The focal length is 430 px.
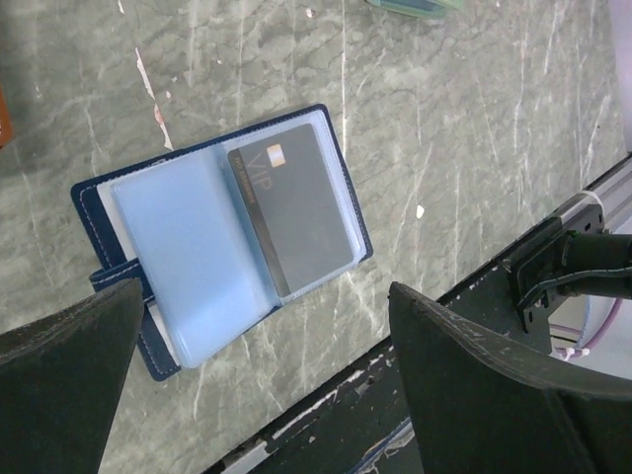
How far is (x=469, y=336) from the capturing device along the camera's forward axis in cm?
9.7

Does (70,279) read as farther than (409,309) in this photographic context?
Yes

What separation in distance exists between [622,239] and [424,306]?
398mm

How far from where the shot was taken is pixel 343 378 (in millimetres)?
290

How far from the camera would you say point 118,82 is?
0.20 m

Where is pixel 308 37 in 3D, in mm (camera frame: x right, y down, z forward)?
(-5, -125, 266)

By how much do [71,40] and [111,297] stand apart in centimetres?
13.4

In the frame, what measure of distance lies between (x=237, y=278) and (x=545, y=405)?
17.2 centimetres

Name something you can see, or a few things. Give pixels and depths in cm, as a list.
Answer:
- card holder (191, 248): 20.0 cm
- black card (293, 218): 23.9 cm

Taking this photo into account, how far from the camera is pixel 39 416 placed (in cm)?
8.2

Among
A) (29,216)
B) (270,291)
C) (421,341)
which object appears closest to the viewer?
(421,341)

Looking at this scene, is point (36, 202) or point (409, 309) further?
point (36, 202)

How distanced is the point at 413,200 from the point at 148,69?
0.679 feet

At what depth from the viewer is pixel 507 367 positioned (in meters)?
0.08

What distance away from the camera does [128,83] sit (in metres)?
0.20

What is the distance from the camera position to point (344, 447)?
288 mm

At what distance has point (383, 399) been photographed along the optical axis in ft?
1.02

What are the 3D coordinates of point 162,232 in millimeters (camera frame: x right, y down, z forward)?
(-70, -2, 189)
